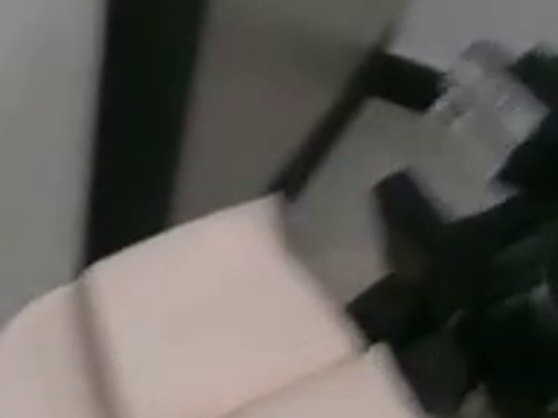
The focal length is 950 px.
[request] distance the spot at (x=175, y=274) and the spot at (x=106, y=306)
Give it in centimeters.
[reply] ~3.0 cm
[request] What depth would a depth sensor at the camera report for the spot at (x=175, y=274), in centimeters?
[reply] ~36.6 cm
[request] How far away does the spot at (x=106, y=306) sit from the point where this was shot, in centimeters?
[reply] ~35.9 cm
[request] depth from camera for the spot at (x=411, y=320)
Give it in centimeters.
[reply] ~34.3 cm
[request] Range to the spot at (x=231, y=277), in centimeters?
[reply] ~36.4 cm
